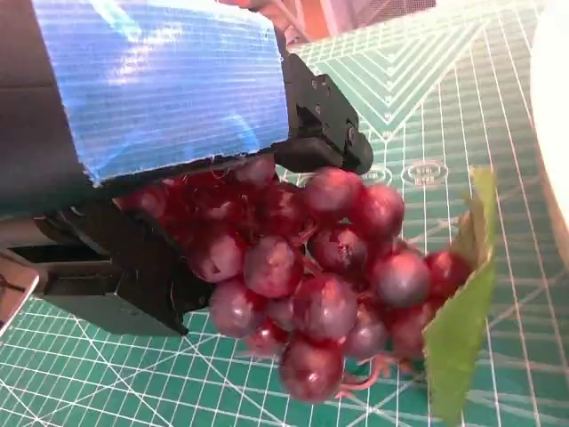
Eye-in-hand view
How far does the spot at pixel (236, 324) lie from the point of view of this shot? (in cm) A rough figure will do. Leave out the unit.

10

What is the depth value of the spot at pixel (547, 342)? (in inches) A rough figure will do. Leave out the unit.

4

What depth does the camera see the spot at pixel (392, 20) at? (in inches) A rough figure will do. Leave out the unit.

11

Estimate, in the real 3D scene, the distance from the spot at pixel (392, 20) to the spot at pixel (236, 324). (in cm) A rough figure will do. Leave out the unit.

29

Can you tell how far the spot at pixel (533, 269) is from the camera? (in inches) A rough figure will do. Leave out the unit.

5

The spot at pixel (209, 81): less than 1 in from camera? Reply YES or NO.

NO

